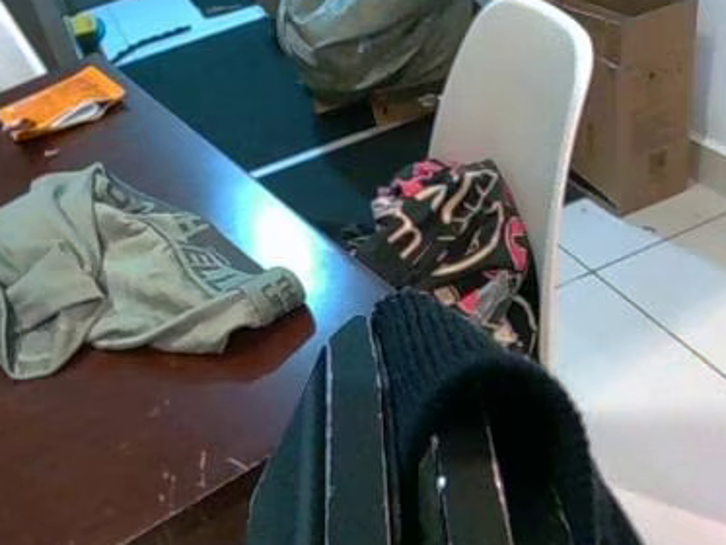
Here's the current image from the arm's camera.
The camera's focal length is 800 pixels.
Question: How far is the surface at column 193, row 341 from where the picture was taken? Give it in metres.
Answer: 0.45

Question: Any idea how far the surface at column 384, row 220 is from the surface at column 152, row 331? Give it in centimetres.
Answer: 34

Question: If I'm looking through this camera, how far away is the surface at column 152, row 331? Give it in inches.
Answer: 18

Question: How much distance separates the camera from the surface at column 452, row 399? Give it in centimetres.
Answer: 8

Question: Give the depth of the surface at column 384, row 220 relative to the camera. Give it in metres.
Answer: 0.76

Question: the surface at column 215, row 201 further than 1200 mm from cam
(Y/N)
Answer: N.

